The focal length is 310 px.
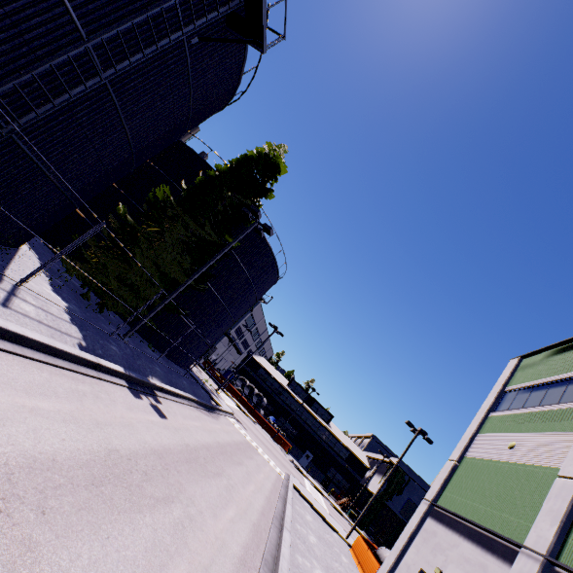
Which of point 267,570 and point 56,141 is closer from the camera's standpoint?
point 267,570

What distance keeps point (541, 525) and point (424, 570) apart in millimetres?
6007

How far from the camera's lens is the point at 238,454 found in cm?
1712

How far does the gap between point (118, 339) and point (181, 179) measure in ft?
44.3

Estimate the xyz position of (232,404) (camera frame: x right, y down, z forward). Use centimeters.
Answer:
(-741, 1623, 4260)

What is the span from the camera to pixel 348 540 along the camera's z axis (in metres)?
23.6

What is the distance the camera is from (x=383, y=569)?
15024 millimetres

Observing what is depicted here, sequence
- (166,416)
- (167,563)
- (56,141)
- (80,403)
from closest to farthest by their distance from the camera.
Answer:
(167,563)
(80,403)
(56,141)
(166,416)

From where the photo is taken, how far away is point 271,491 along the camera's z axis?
16364 mm

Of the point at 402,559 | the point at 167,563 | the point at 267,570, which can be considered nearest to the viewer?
the point at 167,563

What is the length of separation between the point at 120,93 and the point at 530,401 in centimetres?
2159

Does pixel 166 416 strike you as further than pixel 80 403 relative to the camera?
Yes

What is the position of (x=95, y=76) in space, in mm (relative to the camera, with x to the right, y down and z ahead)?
(-5688, -6243, 9234)

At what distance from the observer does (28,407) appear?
5.31 metres

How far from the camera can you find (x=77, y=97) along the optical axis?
9239mm

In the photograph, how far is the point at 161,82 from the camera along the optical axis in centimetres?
1103

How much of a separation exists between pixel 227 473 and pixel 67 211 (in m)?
13.0

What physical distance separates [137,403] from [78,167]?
8.56m

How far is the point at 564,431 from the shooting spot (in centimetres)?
1167

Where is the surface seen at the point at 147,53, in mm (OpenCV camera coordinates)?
(-4311, -7201, 9608)

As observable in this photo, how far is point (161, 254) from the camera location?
58.5ft

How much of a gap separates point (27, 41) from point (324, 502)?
4313 cm

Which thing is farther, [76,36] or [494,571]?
[494,571]
